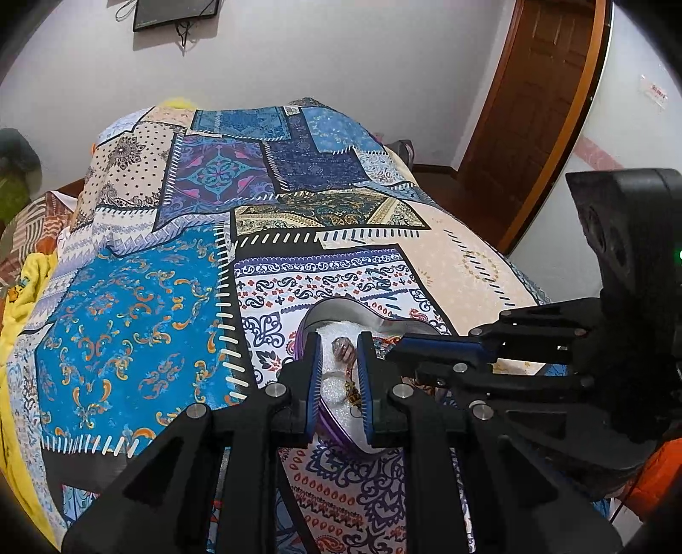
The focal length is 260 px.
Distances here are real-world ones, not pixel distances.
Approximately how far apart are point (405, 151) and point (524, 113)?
952mm

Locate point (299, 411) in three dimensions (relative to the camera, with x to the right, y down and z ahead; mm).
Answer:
(-13, 42, 72)

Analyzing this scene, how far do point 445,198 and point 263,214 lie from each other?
1761 millimetres

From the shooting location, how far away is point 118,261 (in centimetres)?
23.2

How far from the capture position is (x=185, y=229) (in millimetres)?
276

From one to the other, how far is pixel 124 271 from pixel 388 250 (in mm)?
285

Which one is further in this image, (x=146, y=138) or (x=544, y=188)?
(x=544, y=188)

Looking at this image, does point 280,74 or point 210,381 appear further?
point 280,74

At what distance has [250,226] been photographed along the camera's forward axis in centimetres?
25.6

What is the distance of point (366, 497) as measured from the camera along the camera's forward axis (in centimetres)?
10.8

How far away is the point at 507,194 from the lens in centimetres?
148.4

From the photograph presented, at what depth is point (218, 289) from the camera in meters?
0.193

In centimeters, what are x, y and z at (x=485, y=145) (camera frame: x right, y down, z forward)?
(109.0, -98.1, 160.6)

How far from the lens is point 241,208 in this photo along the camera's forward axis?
327mm

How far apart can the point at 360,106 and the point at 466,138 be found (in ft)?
3.348

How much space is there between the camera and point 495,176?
5.148ft

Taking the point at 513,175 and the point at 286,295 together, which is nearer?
the point at 286,295
